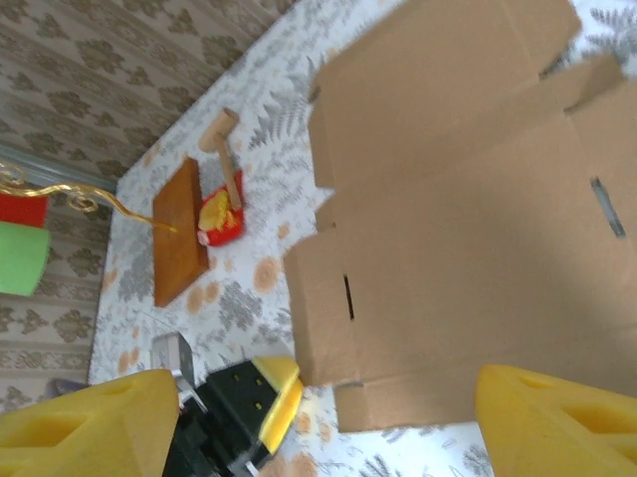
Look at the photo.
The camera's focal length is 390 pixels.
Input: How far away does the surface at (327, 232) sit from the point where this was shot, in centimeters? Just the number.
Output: 38.5
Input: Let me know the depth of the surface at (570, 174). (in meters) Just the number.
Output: 0.250
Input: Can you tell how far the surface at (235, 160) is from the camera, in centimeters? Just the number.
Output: 55.6
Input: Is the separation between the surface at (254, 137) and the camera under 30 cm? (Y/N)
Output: N
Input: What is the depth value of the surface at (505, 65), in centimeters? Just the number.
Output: 30.6
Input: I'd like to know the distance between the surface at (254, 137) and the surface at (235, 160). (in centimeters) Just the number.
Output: 4.6
